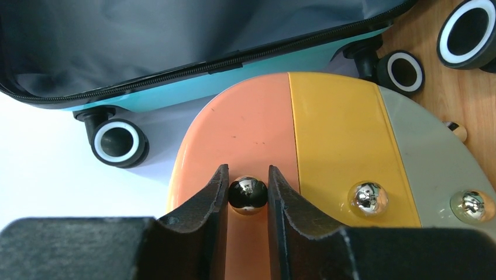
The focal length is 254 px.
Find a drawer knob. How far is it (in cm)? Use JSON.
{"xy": [247, 194], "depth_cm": 12.4}
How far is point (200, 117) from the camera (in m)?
0.165
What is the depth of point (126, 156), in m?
0.280
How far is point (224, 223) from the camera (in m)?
0.100
